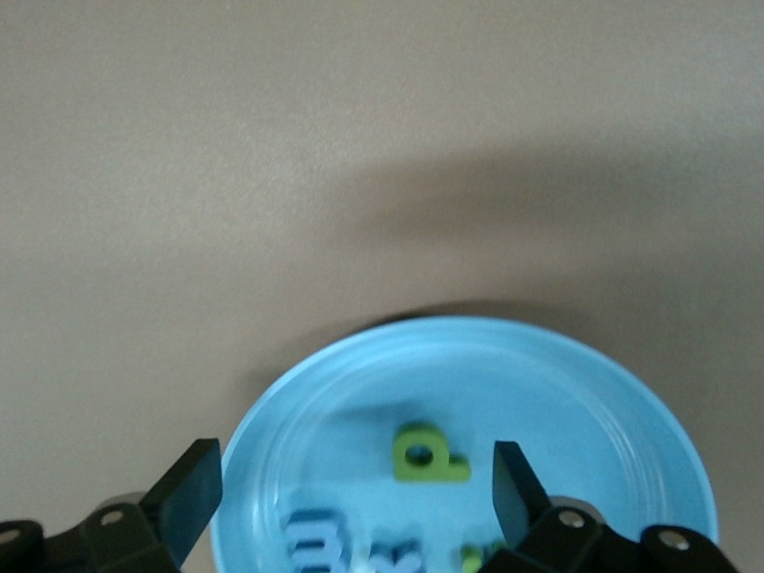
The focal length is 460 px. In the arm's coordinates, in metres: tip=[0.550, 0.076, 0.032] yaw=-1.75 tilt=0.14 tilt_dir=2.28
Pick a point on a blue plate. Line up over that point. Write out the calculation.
Blue plate: pixel (573, 382)
Where the gripper would land: (368, 420)
Error right in the picture ≈ 0.083 m
Error up in the picture ≈ 0.021 m
Picture right, in the arm's axes = (cos(yaw), sin(yaw)) = (cos(-1.75), sin(-1.75)) = (-0.178, -0.984)
Picture up, in the arm's axes = (-sin(yaw), cos(yaw)) = (0.984, -0.178)
Move = error right · picture right + error up · picture up = 0.083 · (-0.178, -0.984) + 0.021 · (0.984, -0.178) = (0.006, -0.085) m
Target = tip + move = (0.550, 0.076) + (0.006, -0.085) = (0.556, -0.009) m
Distance to move = √(0.006² + (-0.085)²) = 0.085 m
Lined up before the move (within 0.02 m)? 0.085 ≥ 0.02, so no
